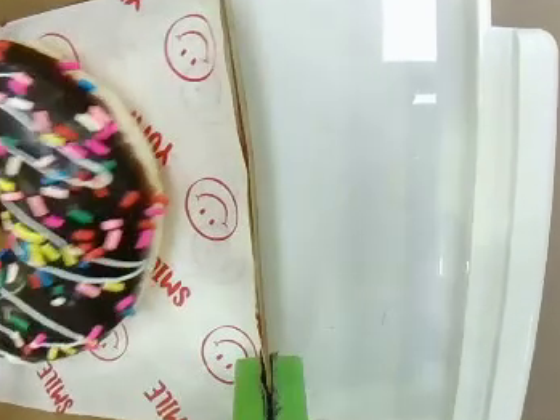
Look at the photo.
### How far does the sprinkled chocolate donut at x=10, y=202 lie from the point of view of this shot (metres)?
Roughly 0.127 m.

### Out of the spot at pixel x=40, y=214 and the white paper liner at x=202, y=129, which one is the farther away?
The white paper liner at x=202, y=129 sits farther back.

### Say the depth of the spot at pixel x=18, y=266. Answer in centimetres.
Around 13.6 cm.

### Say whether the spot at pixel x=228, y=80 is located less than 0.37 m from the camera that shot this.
yes

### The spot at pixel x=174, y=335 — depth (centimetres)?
I'd say 16.4 cm.

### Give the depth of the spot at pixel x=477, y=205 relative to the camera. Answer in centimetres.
The depth is 13.4 cm.

